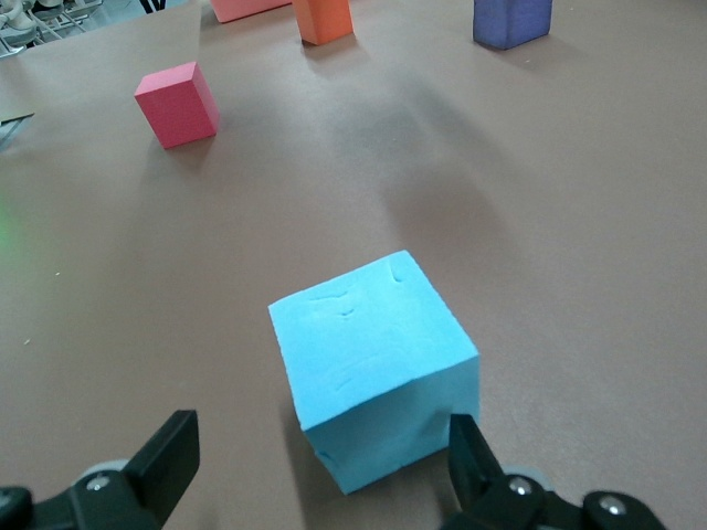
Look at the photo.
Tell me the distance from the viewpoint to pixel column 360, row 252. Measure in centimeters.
27.0 cm

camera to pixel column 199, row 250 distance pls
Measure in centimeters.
30.6 cm

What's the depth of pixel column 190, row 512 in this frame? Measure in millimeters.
176 mm

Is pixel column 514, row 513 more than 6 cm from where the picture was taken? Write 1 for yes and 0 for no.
1

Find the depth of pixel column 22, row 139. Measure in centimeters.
55.9 cm

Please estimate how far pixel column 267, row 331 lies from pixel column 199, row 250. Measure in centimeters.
10.5 cm

